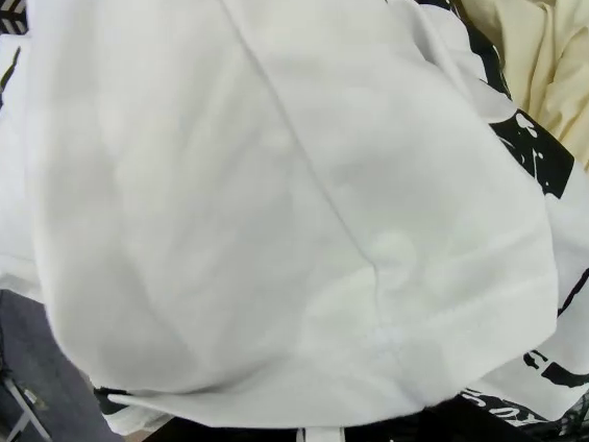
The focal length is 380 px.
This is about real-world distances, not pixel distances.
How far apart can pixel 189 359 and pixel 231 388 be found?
11 mm

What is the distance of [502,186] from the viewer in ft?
0.235

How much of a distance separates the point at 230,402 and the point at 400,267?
0.046 meters

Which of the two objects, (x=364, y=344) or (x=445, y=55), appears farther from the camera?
(x=445, y=55)

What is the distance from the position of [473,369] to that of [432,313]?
1.7 cm

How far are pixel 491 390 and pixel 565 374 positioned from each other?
31 millimetres

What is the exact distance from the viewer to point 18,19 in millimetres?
152

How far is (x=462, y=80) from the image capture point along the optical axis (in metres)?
0.094

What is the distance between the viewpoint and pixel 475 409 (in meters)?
0.086

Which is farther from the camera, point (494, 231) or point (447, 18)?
point (447, 18)

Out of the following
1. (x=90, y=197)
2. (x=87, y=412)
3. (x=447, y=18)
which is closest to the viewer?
(x=90, y=197)

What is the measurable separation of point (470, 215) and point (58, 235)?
83mm

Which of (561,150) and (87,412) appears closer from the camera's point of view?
(561,150)

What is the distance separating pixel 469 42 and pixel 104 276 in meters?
0.156

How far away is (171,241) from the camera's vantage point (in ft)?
0.231

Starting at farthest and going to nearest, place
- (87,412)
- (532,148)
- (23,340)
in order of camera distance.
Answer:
1. (87,412)
2. (23,340)
3. (532,148)

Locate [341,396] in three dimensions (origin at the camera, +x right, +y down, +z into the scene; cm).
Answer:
(0.9, 3.6, 7.1)

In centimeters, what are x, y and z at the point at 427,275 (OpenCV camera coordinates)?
(2.7, 1.1, 7.2)

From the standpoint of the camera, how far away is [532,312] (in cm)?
7.4

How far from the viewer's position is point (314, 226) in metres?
0.073

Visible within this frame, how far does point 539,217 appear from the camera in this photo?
0.074 m

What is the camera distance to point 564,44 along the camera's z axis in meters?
0.195

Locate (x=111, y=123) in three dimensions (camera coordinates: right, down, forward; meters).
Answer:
(-0.035, -0.019, 0.065)
